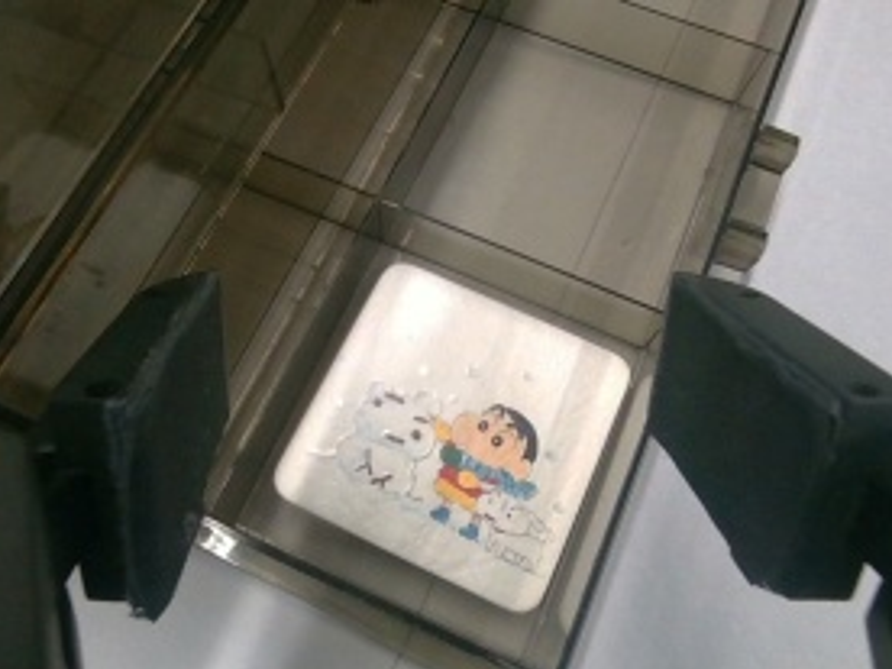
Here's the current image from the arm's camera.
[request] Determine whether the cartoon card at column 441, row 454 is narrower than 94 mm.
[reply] Yep
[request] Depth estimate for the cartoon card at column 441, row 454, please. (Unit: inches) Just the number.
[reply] 5.8
